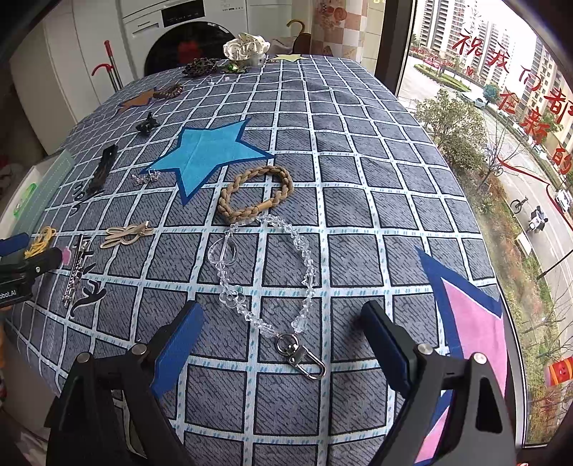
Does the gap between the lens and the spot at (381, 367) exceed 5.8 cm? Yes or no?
Yes
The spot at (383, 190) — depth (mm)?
164 mm
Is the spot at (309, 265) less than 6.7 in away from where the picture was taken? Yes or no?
Yes
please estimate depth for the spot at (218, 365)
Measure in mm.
103 mm
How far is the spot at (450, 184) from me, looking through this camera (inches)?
6.6 in
